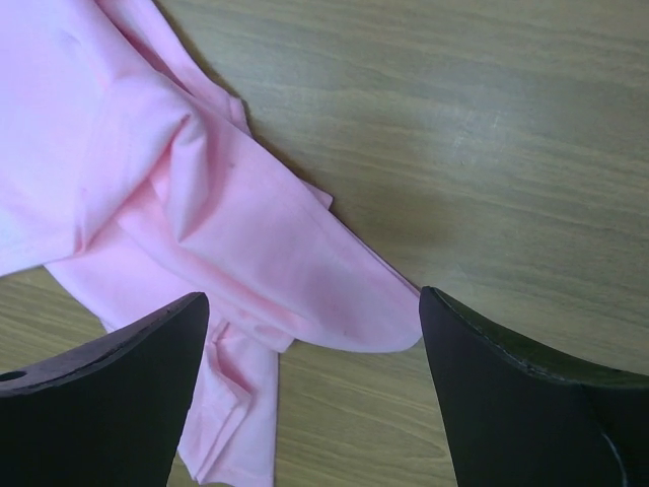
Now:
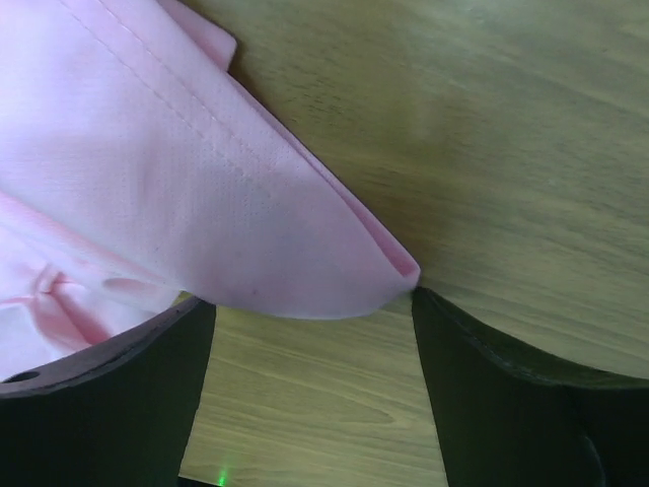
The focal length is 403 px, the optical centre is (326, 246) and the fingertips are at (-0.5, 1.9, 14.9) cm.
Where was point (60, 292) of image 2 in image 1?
[219, 344]
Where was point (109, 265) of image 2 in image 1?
[260, 313]
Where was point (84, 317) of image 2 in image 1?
[228, 362]
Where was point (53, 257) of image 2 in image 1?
[226, 312]
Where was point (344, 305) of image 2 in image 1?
[396, 342]
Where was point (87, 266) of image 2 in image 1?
[246, 316]
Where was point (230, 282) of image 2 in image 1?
[327, 325]
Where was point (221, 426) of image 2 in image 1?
[310, 467]
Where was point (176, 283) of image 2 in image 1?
[296, 325]
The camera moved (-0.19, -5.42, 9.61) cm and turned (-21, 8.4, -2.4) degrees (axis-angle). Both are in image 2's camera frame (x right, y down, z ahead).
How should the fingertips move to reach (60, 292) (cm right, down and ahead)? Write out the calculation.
Match in image 1: (219, 344)
Lens distortion: small
Without the rotation = (219, 344) rotated by (21, -8.4, 2.4) degrees = (154, 189)
Shift in y = 189 - 292 = -103 px
Pixels from centre = 189 - 246 = -57 px
Depth = (focal length * move down - pixels from centre * move ahead) / shift = (403 * (-5.42) - (-57) * 9.61) / (-103) = (-2184.26 - (-547.77)) / (-103) = -1636.49 / (-103) = 15.9 cm
Right of the camera: about -10.7 cm
Down from the camera: about 1.8 cm
Offset = (right, down, depth) - fingertips = (-10.7, 1.8, 15.9) - (-0.5, 1.9, 14.9) = (-10.2, -0.1, 1.0) cm
Would the fingertips close on that exact spot? no
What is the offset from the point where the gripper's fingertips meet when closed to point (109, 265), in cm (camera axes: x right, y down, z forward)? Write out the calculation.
Match in image 1: (260, 313)
Lens distortion: small
Without the rotation = (260, 313) rotated by (21, -8.4, 2.4) degrees = (196, 159)
Shift in y = 159 - 265 = -106 px
Pixels from centre = 159 - 246 = -87 px
Depth = (focal length * move down - pixels from centre * move ahead) / shift = (403 * (-5.42) - (-87) * 9.61) / (-106) = (-2184.26 - (-836.07)) / (-106) = -1348.19 / (-106) = 12.7 cm
Right of the camera = (x - centre x) * depth / focal length = (109 - 326) * 12.7 / 403 = -6.8 cm
Down from the camera = (y - centre y) * depth / focal length = (265 - 246) * 12.7 / 403 = 0.6 cm
Offset = (right, down, depth) - fingertips = (-6.8, 0.6, 12.7) - (-0.5, 1.9, 14.9) = (-6.3, -1.3, -2.2) cm
Would the fingertips close on that exact spot? no
